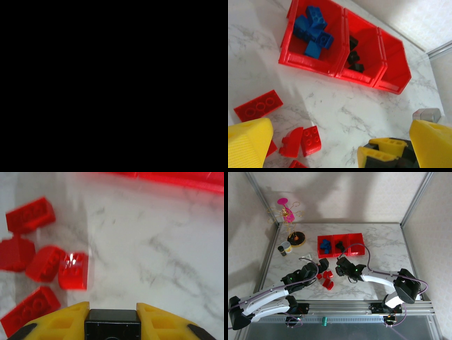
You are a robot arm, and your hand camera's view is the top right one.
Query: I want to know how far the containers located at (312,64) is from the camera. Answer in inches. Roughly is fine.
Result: 11 inches
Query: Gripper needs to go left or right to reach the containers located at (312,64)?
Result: Left
